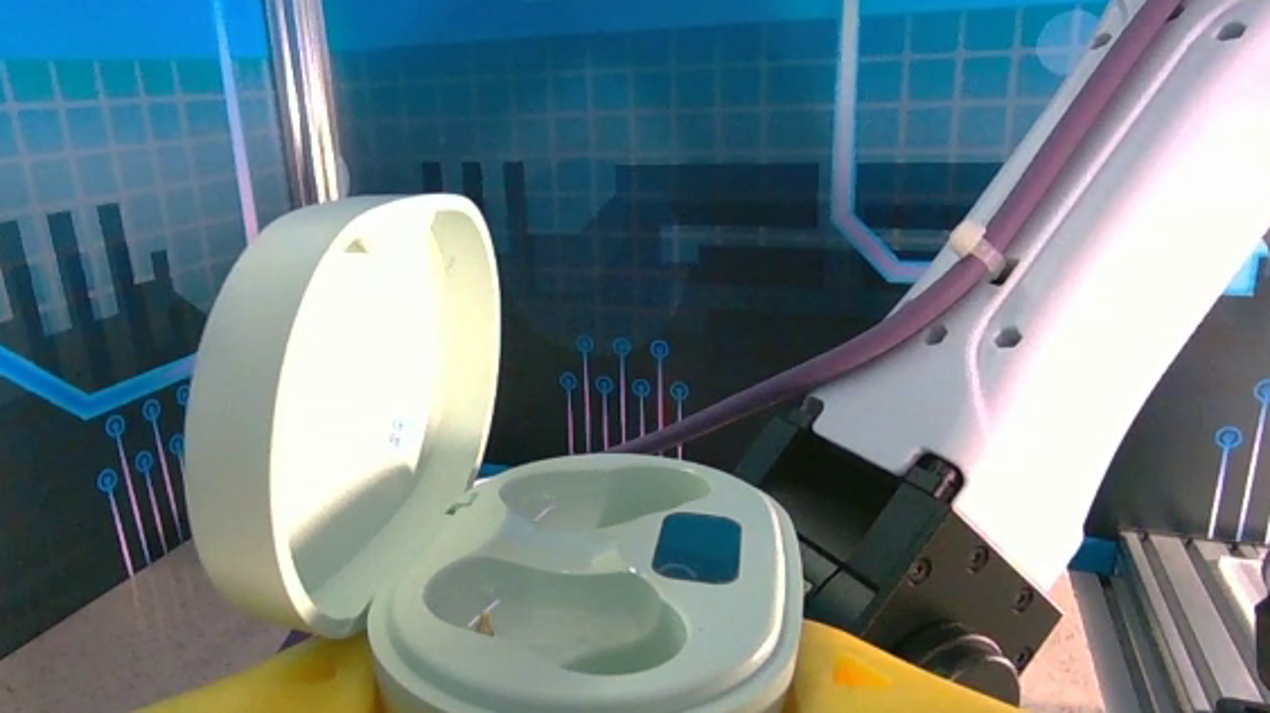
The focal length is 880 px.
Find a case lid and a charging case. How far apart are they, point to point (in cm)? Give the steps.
Case lid: pixel (344, 382), depth ≈ 9.3 cm
Charging case: pixel (580, 619), depth ≈ 8.0 cm
Gap in the image plane ≈ 3.3 cm
Depth gap = 9.3 − 8.0 = 1.3 cm
Distance = √(gap in the image plane² + depth gap²) = √(3.3² + 1.3²) = 3.5 cm
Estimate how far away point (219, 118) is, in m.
0.770
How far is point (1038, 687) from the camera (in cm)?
53.3
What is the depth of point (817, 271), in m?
0.733
